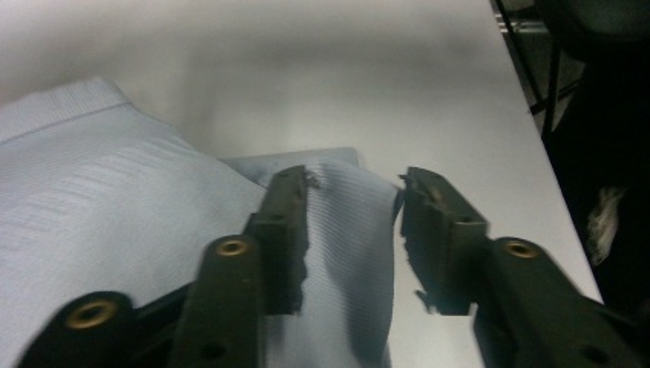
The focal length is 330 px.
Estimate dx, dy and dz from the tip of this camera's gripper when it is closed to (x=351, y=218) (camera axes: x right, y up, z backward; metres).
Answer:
(0.001, -0.006, -0.016)

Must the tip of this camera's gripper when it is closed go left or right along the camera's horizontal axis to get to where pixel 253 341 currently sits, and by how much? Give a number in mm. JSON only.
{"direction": "left", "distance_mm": 20}

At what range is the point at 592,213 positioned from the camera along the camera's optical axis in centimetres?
20.8

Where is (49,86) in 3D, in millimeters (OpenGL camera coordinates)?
(-175, 62, -210)

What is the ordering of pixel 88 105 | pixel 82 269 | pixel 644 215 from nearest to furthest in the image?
1. pixel 82 269
2. pixel 88 105
3. pixel 644 215

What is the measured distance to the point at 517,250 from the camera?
0.232 feet

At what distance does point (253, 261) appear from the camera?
67 millimetres

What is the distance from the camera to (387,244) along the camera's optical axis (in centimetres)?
11.9

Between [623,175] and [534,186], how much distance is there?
0.288 feet

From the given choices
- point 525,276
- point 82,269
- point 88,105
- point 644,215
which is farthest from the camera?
point 644,215

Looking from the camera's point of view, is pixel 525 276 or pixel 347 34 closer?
pixel 525 276

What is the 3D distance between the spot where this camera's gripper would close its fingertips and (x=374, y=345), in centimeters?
5.9

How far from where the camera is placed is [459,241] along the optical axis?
0.07m

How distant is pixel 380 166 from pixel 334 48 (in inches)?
3.54

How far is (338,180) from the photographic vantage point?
0.13 m

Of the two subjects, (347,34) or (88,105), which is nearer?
(88,105)

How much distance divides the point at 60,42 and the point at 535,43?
1.18 metres

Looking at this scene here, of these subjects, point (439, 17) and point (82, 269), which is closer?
point (82, 269)

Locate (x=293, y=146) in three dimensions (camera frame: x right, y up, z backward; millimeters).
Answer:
(-17, 21, -182)

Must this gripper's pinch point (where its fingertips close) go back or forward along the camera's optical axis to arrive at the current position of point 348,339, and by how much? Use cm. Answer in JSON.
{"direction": "forward", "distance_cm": 1.9}

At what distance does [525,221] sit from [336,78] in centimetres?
12.8

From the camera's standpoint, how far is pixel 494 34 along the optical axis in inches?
8.37

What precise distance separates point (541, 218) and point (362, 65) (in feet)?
0.43

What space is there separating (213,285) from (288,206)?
0.099 ft

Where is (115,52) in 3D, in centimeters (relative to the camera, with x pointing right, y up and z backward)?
(-14.0, 8.8, -22.0)

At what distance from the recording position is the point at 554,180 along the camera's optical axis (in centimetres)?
16.7

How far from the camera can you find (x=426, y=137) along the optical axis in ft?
0.59
